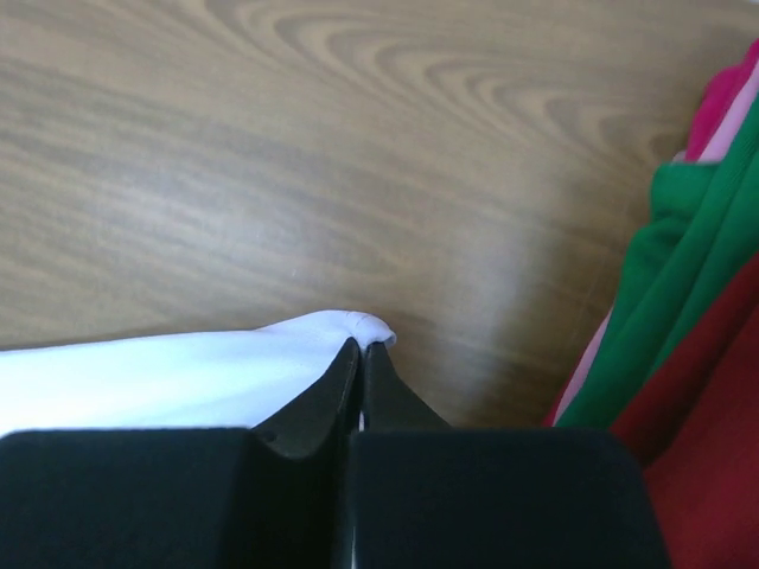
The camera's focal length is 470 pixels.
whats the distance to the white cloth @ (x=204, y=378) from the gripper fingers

0.074 m

